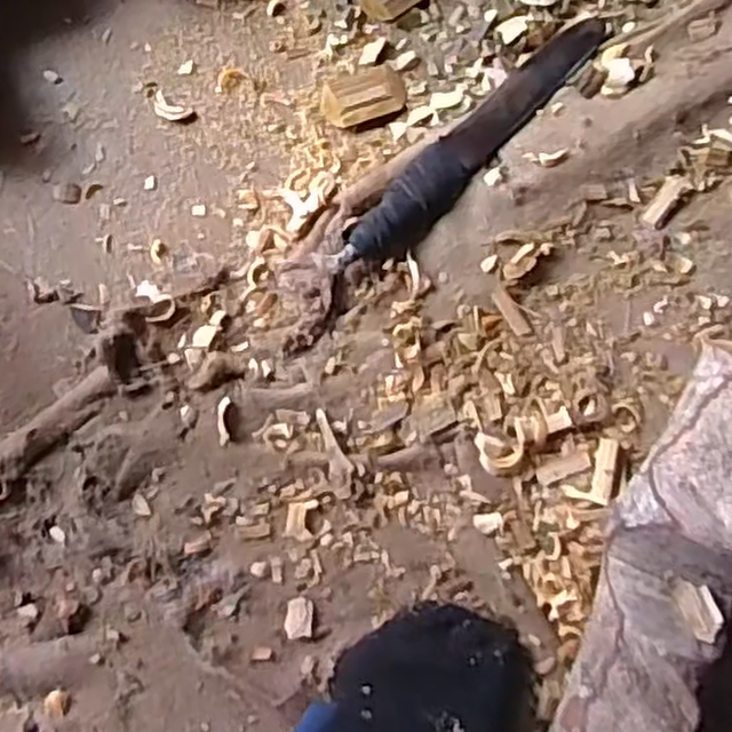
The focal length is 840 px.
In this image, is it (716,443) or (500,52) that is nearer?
(716,443)

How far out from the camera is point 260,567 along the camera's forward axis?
625 millimetres

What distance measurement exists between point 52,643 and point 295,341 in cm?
27.1

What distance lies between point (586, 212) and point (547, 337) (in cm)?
9.7

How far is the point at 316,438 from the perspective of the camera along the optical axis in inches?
24.49

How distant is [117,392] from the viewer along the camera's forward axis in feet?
2.040

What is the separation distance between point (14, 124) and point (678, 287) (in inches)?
20.74

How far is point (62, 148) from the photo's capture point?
2.103ft

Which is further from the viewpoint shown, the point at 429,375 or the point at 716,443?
the point at 429,375

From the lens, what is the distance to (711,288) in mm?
623

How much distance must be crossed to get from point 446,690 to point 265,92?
0.442m

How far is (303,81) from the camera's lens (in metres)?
0.637

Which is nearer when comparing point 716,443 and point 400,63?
point 716,443

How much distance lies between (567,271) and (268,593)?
0.313 metres

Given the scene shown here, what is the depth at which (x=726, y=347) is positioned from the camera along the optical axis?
0.573 metres

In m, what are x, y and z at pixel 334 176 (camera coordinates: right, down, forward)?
(-0.024, -0.147, 0.633)

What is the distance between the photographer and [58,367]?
636 millimetres

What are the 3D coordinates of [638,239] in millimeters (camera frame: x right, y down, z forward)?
(199, -95, 623)

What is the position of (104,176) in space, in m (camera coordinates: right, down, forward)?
(-0.208, -0.150, 0.641)

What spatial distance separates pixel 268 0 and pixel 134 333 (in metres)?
0.287

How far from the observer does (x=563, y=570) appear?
2.023ft
